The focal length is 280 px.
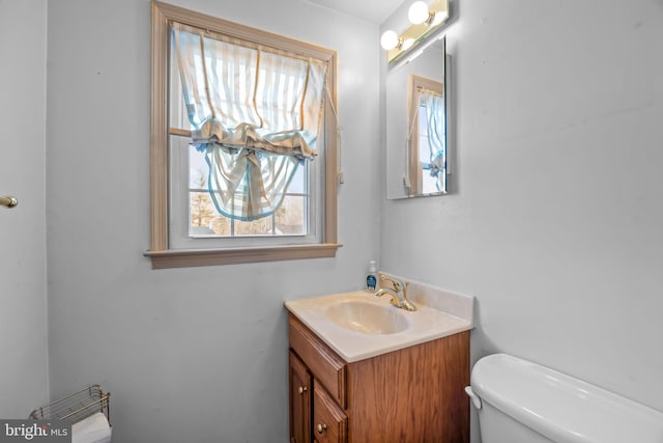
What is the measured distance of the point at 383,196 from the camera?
5.53 feet

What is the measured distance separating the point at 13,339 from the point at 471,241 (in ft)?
5.31

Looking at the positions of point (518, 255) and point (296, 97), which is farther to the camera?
point (296, 97)

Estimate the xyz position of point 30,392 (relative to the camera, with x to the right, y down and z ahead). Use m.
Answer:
(-1.04, 0.59, 0.95)

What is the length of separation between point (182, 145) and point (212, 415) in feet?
4.20

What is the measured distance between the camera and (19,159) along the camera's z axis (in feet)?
2.92

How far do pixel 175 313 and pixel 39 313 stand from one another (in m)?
0.44

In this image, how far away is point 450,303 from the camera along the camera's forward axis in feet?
4.02

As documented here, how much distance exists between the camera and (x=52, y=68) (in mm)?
1066

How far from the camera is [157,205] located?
1.20 metres

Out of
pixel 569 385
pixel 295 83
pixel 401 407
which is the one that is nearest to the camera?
pixel 569 385

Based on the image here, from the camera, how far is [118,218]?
45.4 inches

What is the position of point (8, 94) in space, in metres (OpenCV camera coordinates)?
(-0.98, -0.38, 0.84)

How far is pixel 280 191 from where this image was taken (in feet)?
4.76

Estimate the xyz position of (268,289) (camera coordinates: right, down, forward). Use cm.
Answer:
(-32, 35, 142)

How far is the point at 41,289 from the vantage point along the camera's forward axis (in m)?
1.03

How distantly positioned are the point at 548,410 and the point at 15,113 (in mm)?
1787

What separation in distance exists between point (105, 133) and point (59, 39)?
1.22 ft

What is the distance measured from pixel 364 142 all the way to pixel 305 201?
1.67 ft

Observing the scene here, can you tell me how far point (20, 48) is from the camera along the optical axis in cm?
89

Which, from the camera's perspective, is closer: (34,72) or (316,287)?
(34,72)

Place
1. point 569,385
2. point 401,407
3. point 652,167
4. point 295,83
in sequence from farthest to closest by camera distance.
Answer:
point 295,83, point 401,407, point 569,385, point 652,167

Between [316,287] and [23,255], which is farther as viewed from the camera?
[316,287]
